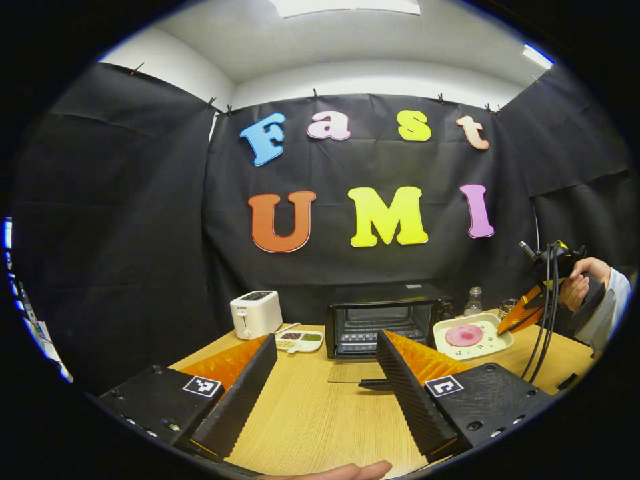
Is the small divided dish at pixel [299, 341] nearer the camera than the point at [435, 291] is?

no

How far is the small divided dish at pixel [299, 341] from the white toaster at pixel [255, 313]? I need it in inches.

6.5 inches

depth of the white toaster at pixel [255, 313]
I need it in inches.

23.6 inches

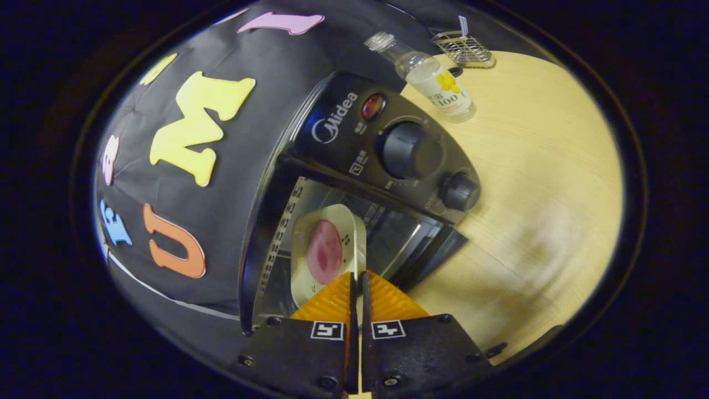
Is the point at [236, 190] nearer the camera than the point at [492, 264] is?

no

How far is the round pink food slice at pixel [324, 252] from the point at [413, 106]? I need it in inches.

7.1 inches

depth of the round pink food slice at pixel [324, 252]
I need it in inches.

7.6 inches

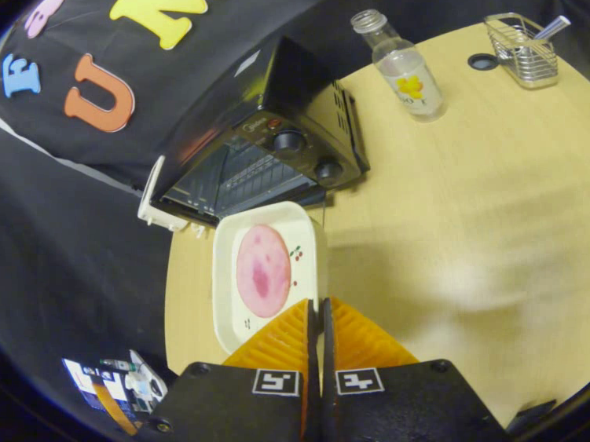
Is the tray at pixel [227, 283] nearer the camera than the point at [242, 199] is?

yes

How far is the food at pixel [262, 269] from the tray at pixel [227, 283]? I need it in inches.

2.1 inches

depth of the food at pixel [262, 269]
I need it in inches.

8.2 inches

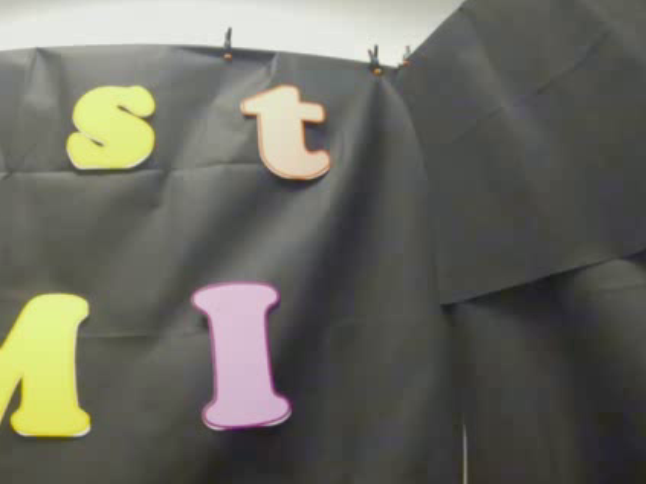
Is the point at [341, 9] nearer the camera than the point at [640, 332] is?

no

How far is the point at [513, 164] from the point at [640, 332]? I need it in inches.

17.5 inches

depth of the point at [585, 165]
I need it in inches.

30.2 inches

